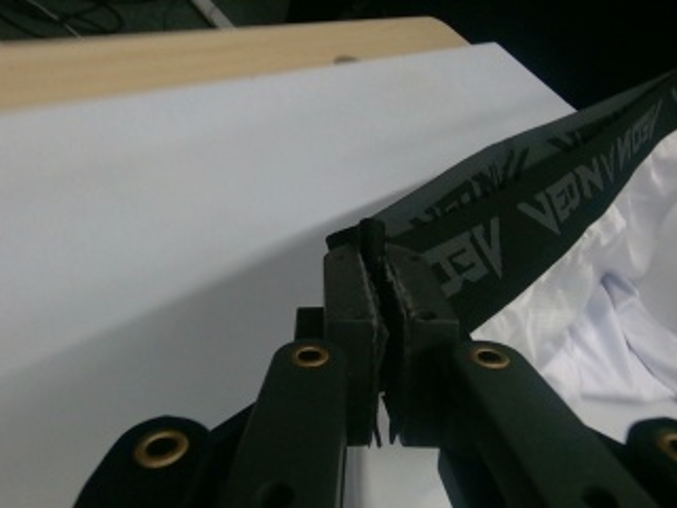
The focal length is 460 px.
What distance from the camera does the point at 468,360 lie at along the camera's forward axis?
0.237ft

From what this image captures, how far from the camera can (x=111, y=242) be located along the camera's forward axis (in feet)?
0.786

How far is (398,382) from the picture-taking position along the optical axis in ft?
0.268

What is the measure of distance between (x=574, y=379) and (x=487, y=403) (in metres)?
0.283

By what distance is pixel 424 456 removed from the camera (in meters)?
0.233

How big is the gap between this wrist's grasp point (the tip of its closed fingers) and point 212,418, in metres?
0.133

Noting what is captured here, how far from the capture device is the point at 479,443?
2.42 inches

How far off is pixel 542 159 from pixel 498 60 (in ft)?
1.543

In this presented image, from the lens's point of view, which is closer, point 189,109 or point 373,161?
point 189,109

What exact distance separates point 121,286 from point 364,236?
157mm

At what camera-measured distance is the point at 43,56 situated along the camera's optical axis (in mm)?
334

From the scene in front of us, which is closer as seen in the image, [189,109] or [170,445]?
[170,445]

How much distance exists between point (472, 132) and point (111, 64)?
32.6cm

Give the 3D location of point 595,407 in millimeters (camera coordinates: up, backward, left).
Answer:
(-99, -297, -165)

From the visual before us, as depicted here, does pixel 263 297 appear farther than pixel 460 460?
Yes

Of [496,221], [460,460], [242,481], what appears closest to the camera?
[242,481]

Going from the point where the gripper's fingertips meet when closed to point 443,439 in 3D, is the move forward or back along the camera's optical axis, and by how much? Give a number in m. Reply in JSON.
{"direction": "back", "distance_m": 0.035}

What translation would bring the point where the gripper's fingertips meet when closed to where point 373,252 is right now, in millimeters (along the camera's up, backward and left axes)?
(8, -2, -1)

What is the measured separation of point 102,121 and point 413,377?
28.4 centimetres

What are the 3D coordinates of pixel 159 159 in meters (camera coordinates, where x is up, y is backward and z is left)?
(0.059, -0.285, 0.112)

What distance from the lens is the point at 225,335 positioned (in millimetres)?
233

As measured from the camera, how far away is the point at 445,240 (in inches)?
5.58

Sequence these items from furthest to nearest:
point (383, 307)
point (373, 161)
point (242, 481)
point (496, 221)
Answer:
point (373, 161)
point (496, 221)
point (383, 307)
point (242, 481)

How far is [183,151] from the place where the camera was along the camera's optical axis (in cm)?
29.7

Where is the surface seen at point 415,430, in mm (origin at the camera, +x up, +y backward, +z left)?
(-31, -80, -13)

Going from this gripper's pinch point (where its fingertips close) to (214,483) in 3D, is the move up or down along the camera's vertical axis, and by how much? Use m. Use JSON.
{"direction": "down", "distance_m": 0.021}

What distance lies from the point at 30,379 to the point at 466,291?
0.593 feet
